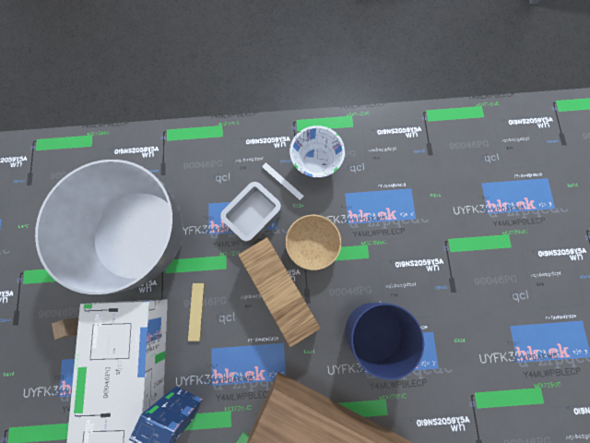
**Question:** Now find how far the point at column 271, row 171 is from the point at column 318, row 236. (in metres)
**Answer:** About 0.134 meters

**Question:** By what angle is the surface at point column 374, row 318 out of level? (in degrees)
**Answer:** About 0 degrees

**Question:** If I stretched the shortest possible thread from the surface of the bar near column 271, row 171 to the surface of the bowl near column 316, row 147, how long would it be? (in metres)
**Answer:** About 0.030 meters

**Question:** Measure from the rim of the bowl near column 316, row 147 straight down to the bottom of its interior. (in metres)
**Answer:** About 0.040 meters

